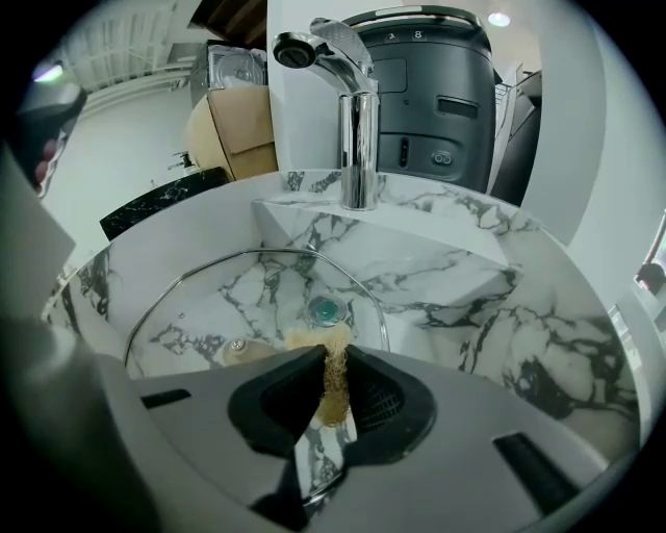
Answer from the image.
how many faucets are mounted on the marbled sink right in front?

just one

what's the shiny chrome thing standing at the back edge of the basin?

a faucet

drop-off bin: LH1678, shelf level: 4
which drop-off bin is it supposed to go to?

LH1678

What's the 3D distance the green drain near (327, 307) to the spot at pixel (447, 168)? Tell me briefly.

About 0.504 m.

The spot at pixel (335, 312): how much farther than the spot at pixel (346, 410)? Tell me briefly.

The gap is 0.127 m.

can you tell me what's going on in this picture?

a gripper with black fingertips is holding a tan, rough-looking piece over a white sink with dark marble veining.

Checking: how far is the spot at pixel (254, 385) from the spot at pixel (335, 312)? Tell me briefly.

The distance is about 0.172 m.

